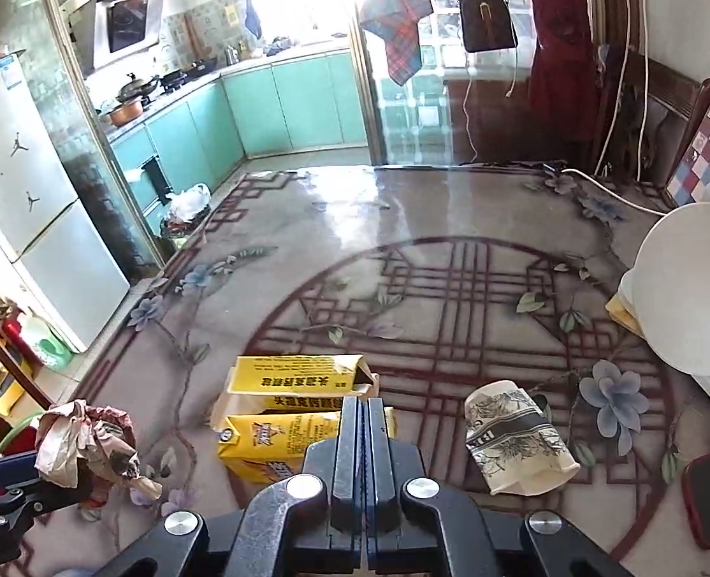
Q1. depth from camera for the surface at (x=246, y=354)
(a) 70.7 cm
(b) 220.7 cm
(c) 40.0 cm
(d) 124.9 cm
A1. c

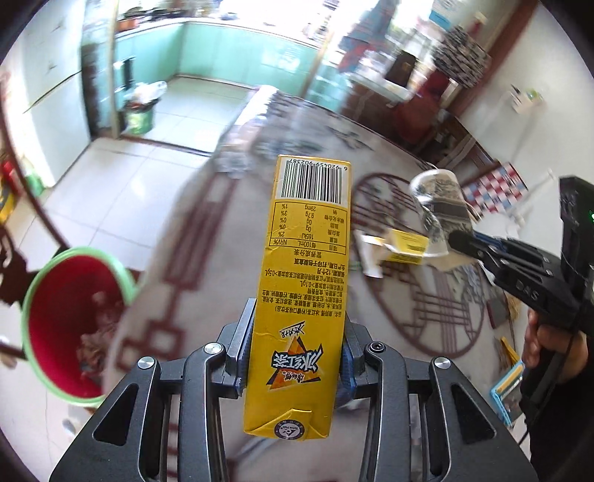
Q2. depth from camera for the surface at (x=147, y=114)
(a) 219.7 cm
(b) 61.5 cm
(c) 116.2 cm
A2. c

